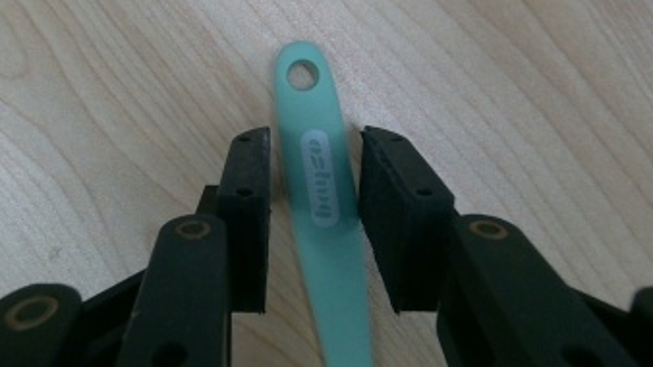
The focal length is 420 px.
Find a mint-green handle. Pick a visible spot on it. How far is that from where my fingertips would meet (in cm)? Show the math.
Where the fingertips would meet: at (314, 159), depth ~ 11.2 cm
Mint-green handle: at (308, 112), depth ~ 10.8 cm
Forward = object depth - fingertip depth = 10.8 - 11.2 = -0.4 cm
Right of the fingertips ~ -0.2 cm
Down from the fingertips ~ -1.2 cm
Straight-line distance = sqrt(forward**2 + right**2 + down**2) = sqrt((-0.4)**2 + (-0.2)**2 + (-1.2)**2) = 1.3 cm
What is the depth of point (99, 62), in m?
0.110
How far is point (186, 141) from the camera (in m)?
0.112
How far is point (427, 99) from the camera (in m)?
0.113
